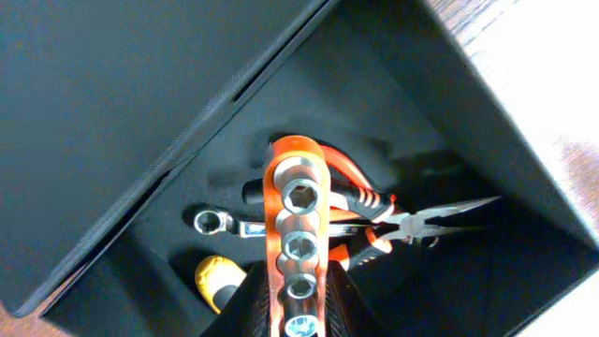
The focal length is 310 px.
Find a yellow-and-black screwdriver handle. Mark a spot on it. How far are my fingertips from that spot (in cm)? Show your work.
Where the fingertips would meet: at (297, 276), depth ≈ 9.5 cm
Yellow-and-black screwdriver handle: at (217, 275), depth ≈ 19.4 cm
Ahead = object depth − fingertip depth = 19.4 − 9.5 = 9.9 cm
Right of the fingertips ≈ -5.2 cm
Down from the fingertips ≈ 3.4 cm
Total distance = √(ahead² + right² + down²) = √(9.9² + (-5.2)² + 3.4²) = 11.7 cm
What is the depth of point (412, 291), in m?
0.22
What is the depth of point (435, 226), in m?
0.20
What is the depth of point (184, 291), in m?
0.20
